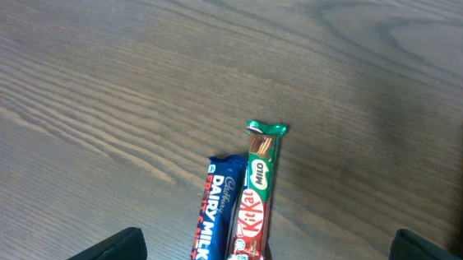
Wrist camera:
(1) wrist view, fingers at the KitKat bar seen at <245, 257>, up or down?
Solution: down
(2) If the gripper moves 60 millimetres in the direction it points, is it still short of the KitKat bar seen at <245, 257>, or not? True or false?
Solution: true
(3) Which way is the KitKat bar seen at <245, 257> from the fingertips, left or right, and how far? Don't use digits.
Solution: sixteen millimetres left
